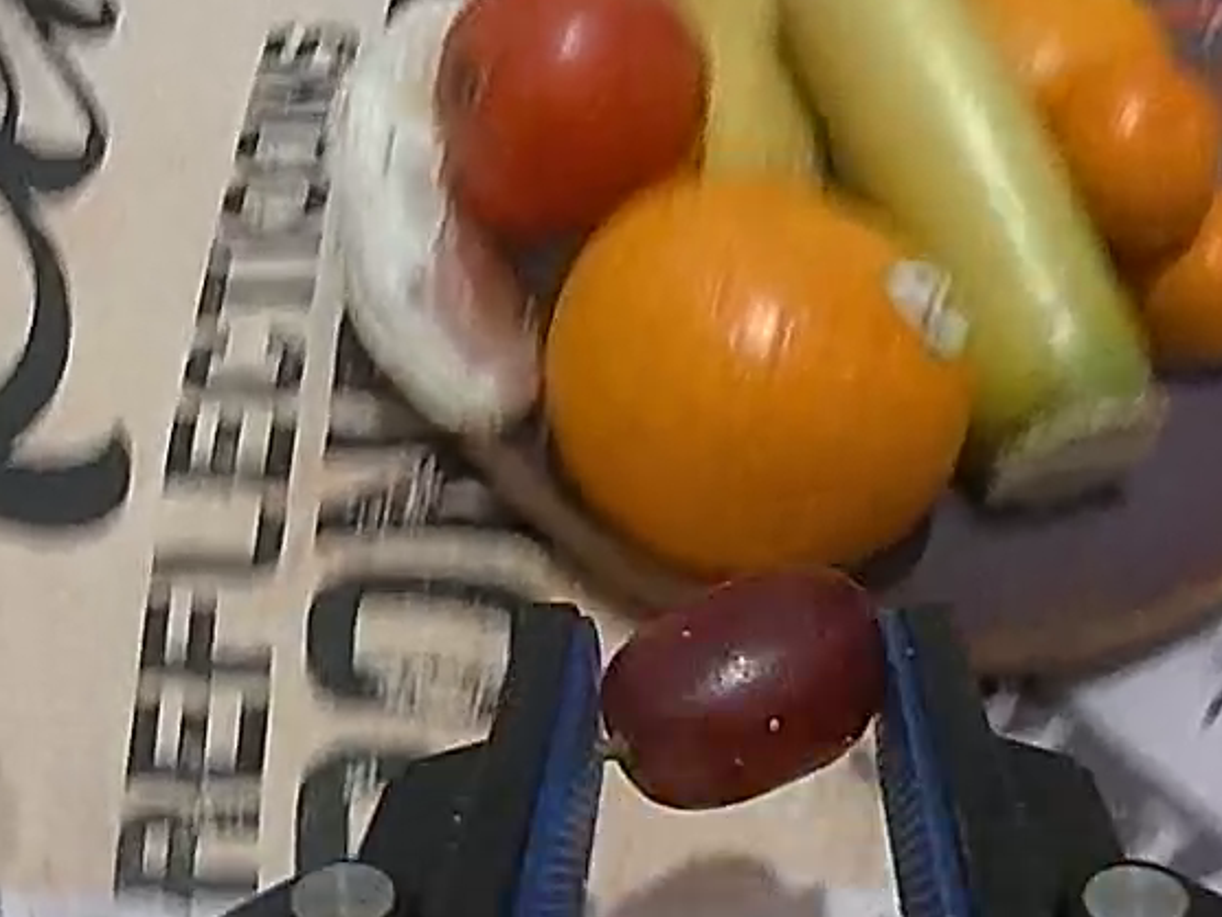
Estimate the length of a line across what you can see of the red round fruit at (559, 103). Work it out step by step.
Real span ≈ 4.6 cm
Opposite edges: (439, 116), (705, 88)
Span in the image = √((705 − 439)² + (116 − 88)²) = 267 px
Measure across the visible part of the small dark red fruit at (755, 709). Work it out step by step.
Real span ≈ 1.8 cm
Opposite edges: (706, 595), (787, 782)
Span in the image = √((787 − 706)² + (782 − 595)²) = 204 px
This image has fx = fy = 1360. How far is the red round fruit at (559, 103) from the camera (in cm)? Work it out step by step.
Distance from the camera = focal length × real span / span in the image = 1360 × 4.6 / 267 = 23.4 cm
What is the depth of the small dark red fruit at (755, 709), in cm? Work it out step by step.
Distance from the camera = focal length × real span / span in the image = 1360 × 1.8 / 204 = 12.0 cm
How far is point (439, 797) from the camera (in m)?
0.09
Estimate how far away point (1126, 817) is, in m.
0.20
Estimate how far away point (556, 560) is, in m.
0.22
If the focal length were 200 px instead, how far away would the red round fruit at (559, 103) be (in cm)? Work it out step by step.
Distance from the camera = focal length × real span / span in the image = 200 × 4.6 / 267 = 3.4 cm
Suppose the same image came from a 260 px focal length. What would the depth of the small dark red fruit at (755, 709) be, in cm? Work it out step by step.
Distance from the camera = focal length × real span / span in the image = 260 × 1.8 / 204 = 2.3 cm
